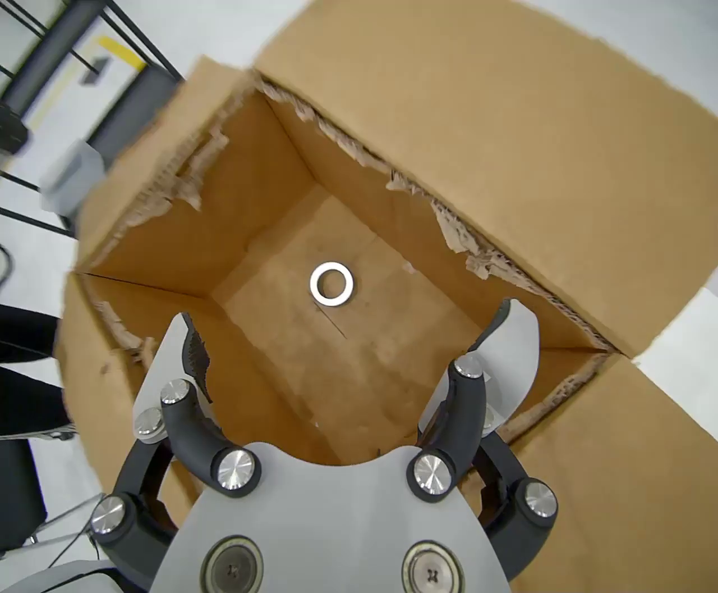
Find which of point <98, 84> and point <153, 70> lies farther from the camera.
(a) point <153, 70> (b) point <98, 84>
b
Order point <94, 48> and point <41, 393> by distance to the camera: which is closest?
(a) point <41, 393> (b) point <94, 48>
a
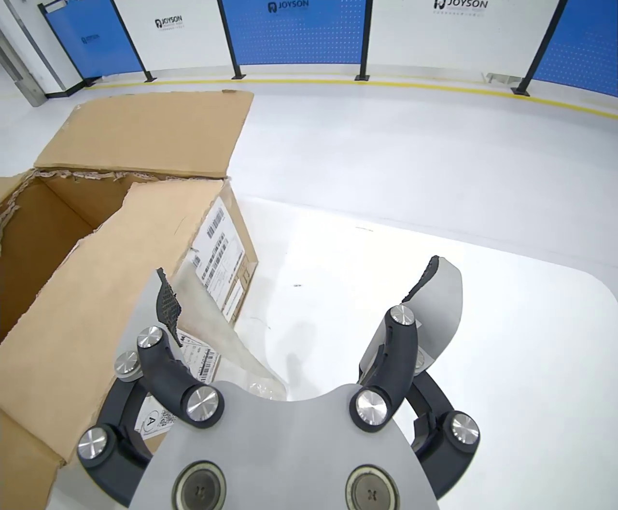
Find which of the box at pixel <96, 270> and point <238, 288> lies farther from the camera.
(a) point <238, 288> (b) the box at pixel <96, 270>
a
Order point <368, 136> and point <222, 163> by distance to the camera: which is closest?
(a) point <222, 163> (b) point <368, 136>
a
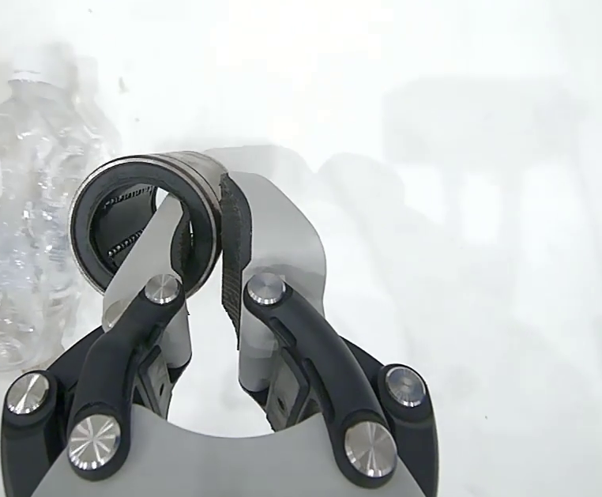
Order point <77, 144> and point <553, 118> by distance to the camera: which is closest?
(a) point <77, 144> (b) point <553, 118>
b
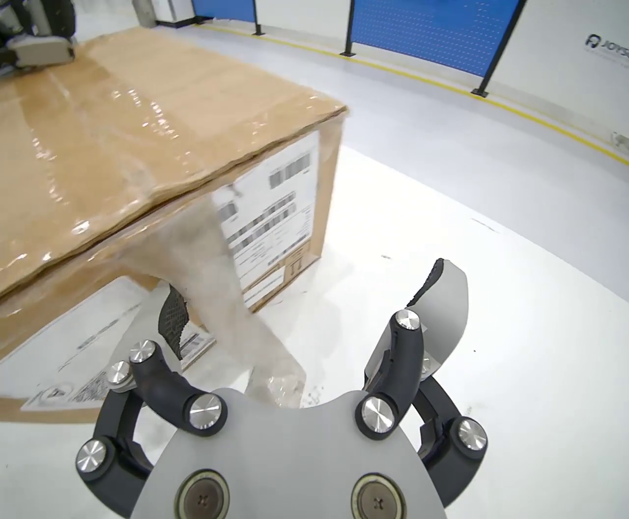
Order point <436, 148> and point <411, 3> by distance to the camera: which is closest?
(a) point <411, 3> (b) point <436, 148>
b
